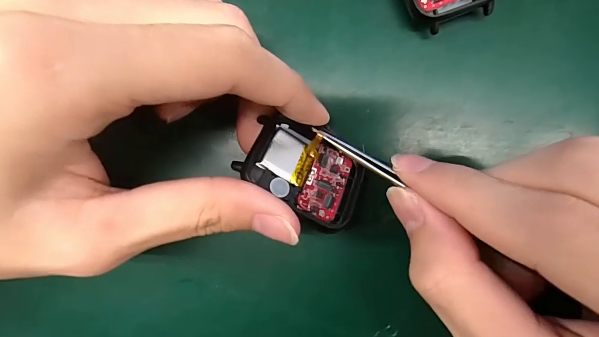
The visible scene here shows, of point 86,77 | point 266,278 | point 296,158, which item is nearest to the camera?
point 86,77

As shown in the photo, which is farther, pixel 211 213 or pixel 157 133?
pixel 157 133

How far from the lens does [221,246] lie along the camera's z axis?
0.145 meters

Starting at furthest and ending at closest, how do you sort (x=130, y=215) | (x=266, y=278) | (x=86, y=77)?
1. (x=266, y=278)
2. (x=130, y=215)
3. (x=86, y=77)

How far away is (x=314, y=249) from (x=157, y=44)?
106 mm

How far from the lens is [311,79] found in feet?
0.462

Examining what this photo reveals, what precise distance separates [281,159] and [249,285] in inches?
2.40

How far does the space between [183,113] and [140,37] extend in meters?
0.051

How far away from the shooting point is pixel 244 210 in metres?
0.106

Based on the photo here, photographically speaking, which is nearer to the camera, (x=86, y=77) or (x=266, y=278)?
(x=86, y=77)

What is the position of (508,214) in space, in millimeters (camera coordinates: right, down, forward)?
(54, 12, 86)

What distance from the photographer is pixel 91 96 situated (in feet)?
0.252

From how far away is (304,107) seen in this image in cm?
11.9

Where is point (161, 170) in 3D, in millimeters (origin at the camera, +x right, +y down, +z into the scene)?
(-61, 1, 148)

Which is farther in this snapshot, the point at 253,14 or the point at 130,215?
the point at 253,14

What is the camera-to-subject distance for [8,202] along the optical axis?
88mm

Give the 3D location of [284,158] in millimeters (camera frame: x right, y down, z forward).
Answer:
(-6, -4, 126)

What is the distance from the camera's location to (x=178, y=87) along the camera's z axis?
8.8 centimetres

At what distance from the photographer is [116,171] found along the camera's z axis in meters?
0.130

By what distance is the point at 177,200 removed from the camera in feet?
0.342

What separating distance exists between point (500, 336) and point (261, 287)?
91mm

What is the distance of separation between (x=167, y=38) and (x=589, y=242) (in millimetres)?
108

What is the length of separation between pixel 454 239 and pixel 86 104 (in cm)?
10.3
